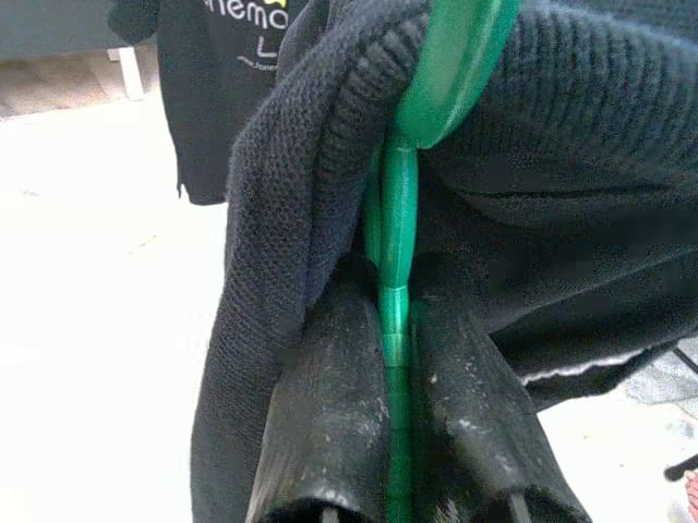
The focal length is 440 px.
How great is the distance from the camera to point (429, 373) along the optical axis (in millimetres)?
62

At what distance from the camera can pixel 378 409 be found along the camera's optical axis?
5.7 centimetres

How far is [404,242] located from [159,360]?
0.889 meters

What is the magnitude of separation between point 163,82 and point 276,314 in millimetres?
780

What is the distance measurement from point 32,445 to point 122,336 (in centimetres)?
22.6

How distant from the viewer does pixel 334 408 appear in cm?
5.5

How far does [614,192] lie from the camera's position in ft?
0.262

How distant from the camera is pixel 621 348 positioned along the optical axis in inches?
5.01

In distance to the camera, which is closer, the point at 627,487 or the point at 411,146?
the point at 411,146

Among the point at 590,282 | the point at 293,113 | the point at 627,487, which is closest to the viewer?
the point at 293,113

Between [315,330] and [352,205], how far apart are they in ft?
0.067

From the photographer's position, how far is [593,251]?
0.097 m

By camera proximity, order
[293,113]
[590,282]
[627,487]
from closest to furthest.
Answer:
[293,113], [590,282], [627,487]

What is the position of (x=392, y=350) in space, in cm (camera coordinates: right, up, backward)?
(0.7, -1.4, -7.2)

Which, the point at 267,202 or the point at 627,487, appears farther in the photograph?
the point at 627,487

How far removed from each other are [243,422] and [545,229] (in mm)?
76

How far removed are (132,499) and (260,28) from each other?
771mm

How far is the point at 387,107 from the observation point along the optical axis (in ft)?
0.194

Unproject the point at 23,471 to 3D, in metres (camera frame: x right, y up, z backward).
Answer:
(-0.543, -0.343, -0.723)

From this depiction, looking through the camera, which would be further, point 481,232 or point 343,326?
point 481,232

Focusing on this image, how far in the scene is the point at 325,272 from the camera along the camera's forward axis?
0.238 ft

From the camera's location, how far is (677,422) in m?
0.939

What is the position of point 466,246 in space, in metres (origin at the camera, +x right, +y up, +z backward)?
(0.028, 0.004, -0.105)
